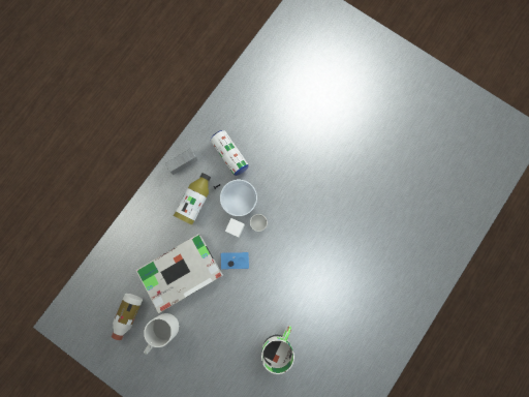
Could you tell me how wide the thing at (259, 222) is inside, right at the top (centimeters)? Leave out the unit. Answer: 5
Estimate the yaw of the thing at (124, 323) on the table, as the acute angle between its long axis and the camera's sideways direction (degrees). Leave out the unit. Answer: 69
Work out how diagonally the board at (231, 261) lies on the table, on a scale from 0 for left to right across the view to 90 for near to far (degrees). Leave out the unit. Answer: 1
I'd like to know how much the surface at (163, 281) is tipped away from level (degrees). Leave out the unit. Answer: 0
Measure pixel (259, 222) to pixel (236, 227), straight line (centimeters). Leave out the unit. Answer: 8
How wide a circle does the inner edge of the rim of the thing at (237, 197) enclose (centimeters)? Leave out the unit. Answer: 10
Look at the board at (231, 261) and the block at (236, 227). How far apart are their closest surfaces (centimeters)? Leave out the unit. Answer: 4
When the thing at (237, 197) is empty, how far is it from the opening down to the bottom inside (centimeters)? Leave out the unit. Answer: 4
